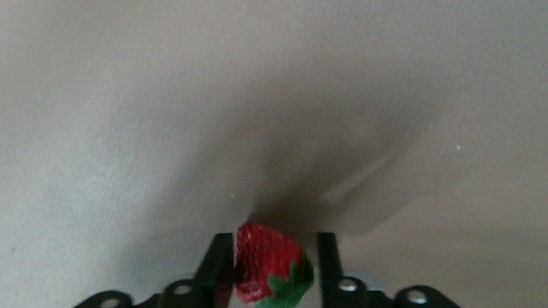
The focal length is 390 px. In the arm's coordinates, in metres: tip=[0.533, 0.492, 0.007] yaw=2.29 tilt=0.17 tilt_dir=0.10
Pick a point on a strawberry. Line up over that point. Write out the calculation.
Strawberry: pixel (272, 276)
Where the gripper would land: (275, 251)
Error right in the picture ≈ 0.002 m
Error up in the picture ≈ 0.002 m
Picture right, in the arm's axes = (cos(yaw), sin(yaw)) = (cos(2.29), sin(2.29)) = (-0.659, 0.752)
Picture up, in the arm's axes = (-sin(yaw), cos(yaw)) = (-0.752, -0.659)
Move = error right · picture right + error up · picture up = 0.002 · (-0.659, 0.752) + 0.002 · (-0.752, -0.659) = (-0.003, 0.000) m
New position = tip + move = (0.533, 0.492) + (-0.003, 0.000) = (0.530, 0.492) m
Distance to move = √((-0.003)² + 0.000²) = 0.003 m
Lined up to begin with (within 0.02 m)? 0.003 < 0.02, so yes
